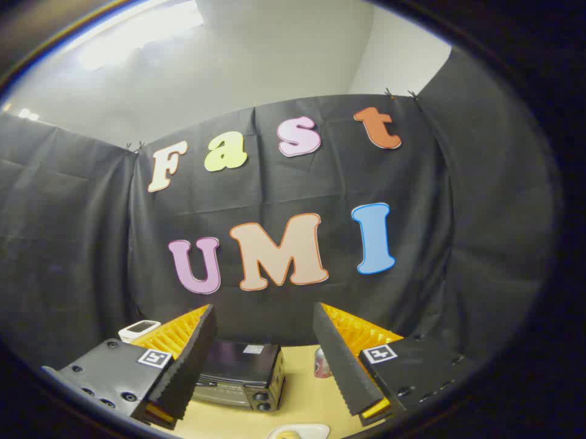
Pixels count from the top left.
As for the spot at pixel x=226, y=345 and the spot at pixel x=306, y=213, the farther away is the spot at pixel x=306, y=213.
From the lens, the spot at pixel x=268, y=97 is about 981 millimetres away.
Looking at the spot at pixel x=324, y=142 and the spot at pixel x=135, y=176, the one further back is the spot at pixel x=135, y=176.
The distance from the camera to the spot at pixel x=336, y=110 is 810 millimetres.
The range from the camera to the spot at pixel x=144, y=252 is 823 millimetres.
